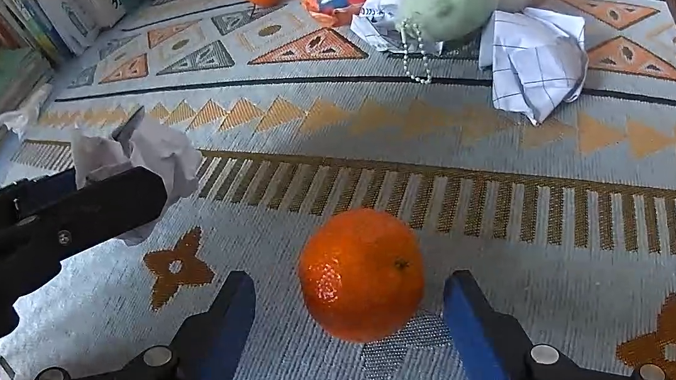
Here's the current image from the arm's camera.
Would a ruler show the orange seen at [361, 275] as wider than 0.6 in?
yes
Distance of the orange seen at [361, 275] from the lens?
Around 10.0 cm.
